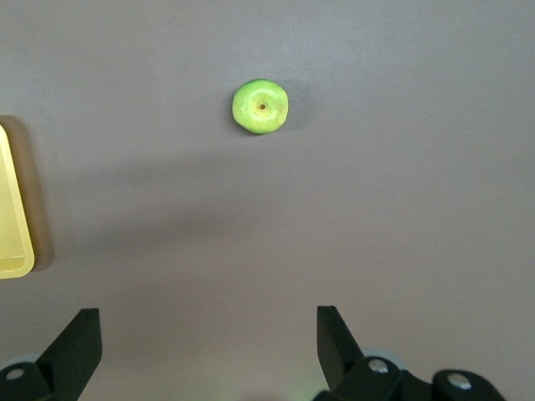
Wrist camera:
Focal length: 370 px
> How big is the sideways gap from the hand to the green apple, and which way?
51 millimetres right.
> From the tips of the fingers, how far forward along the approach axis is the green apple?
357 millimetres.
